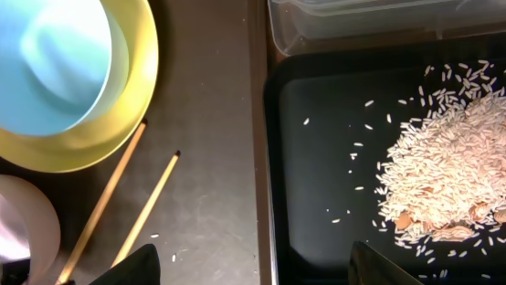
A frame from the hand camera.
[request] Alignment to the black tray seen at (321, 85), two components please: lateral and vertical. (in centimeters)
[reply] Move 5.4 centimeters to the right and 2.9 centimeters up to align with the black tray seen at (321, 85).
[request] How far would my fingertips travel in a straight line to get to the light blue bowl seen at (35, 39) (centimeters)?
[reply] 26.8 centimeters from the fingertips.
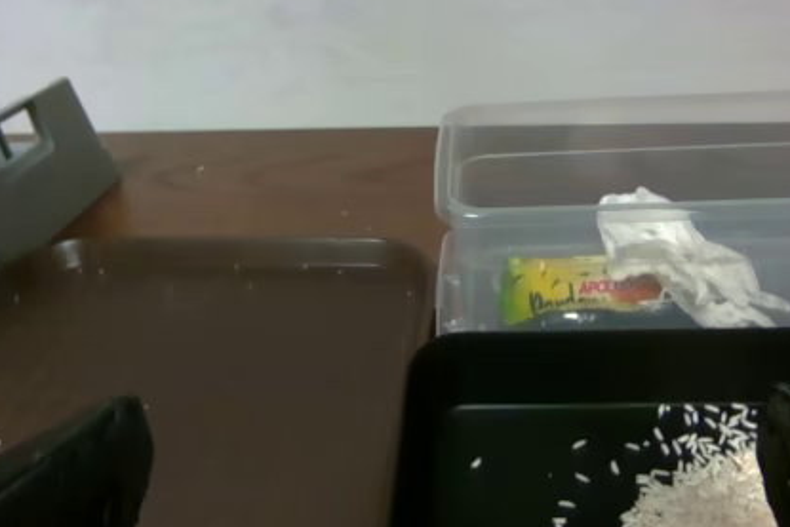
[request] How far would my fingertips travel in a straight line to get to the black tray seen at (516, 392) (centimeters)?
[reply] 22.0 centimeters from the fingertips.
